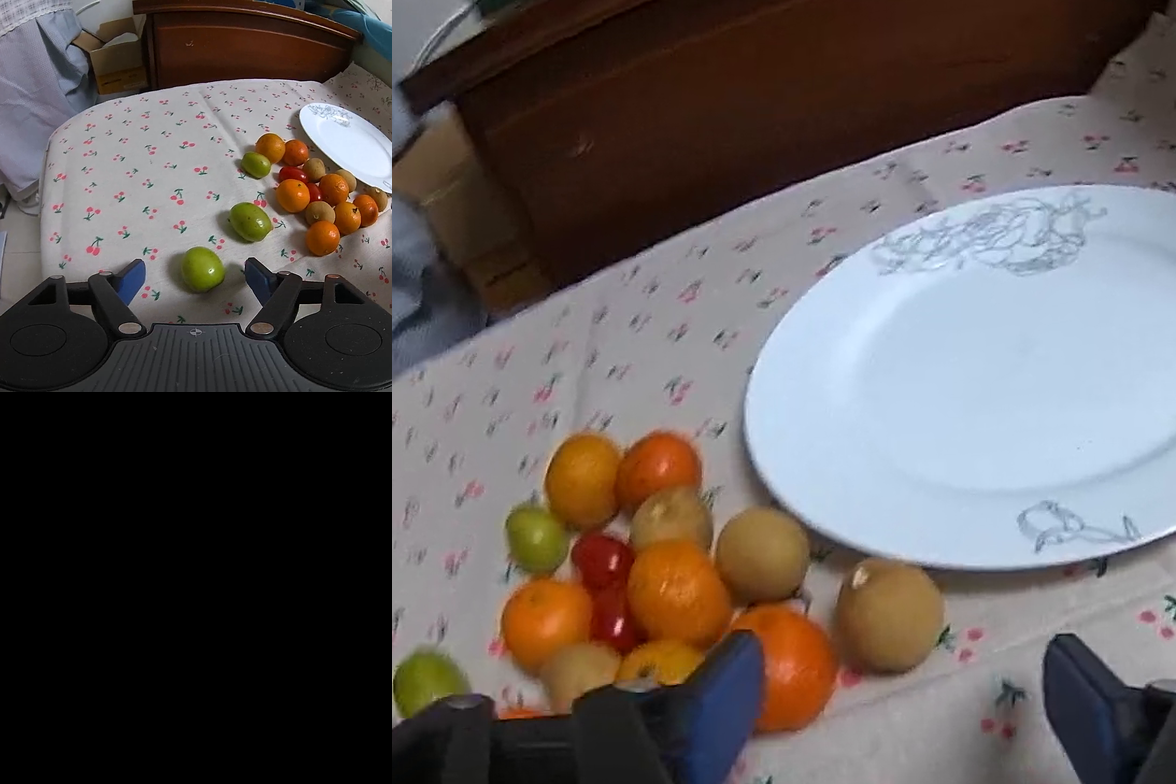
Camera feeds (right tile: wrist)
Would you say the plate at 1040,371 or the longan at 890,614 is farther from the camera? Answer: plate
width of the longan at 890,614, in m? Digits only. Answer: 0.029
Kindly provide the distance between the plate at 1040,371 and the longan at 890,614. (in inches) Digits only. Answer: 4.5
